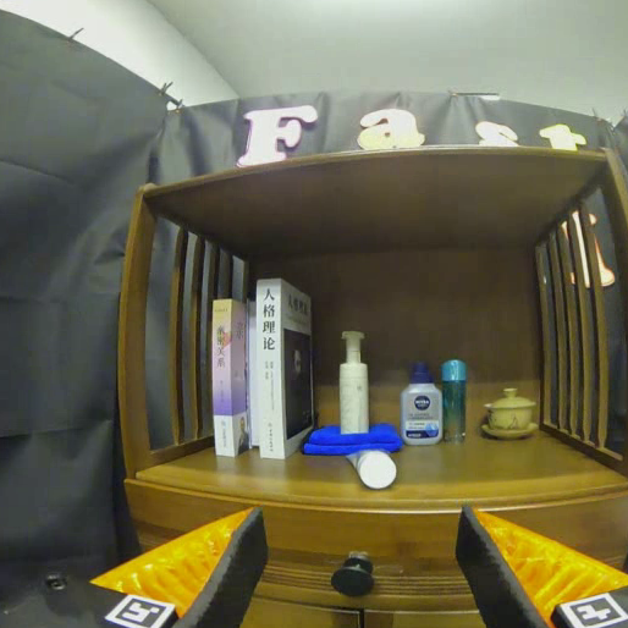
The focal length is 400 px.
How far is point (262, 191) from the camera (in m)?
0.441
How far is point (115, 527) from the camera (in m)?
0.792
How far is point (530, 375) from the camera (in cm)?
66.3
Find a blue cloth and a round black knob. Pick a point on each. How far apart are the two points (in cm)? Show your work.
Blue cloth: at (330, 442), depth ≈ 53.6 cm
Round black knob: at (352, 580), depth ≈ 31.6 cm
Gap across the image ≈ 10.9 cm
Depth gap = 53.6 - 31.6 = 22.0 cm
Straight-line distance = √(gap across the image² + depth gap²) = √(10.9² + 22.0²) = 24.6 cm
